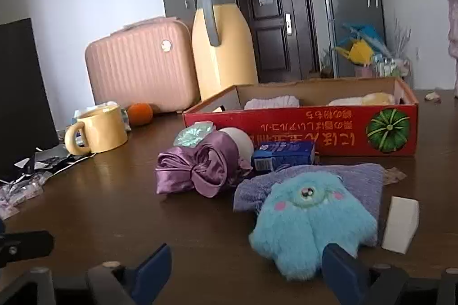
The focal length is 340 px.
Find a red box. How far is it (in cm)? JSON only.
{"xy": [340, 130], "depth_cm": 41.9}
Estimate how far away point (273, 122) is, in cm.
44.2
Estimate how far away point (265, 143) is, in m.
0.449
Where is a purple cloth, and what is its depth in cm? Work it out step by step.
Location: (207, 167)
Edge pixels: (191, 148), (210, 197)
Size in the image = sqrt((210 - 191)^2 + (197 - 148)^2) = 53 px
Actual size ≈ 5.9 cm
Depth = focal length * actual size / size in the image = 340 * 5.9 / 53 = 37.8 cm
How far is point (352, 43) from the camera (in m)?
2.743
